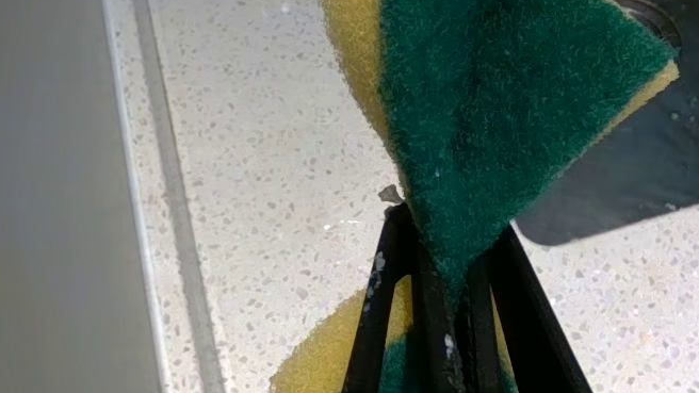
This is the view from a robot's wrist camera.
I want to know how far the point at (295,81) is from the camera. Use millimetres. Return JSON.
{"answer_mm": 403}
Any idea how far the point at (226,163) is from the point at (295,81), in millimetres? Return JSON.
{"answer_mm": 67}
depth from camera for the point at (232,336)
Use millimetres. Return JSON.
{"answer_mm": 318}
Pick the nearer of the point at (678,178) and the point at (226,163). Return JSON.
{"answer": "point at (226,163)"}
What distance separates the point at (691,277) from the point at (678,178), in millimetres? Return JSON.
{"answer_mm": 303}
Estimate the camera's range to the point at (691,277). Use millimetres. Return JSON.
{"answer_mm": 318}
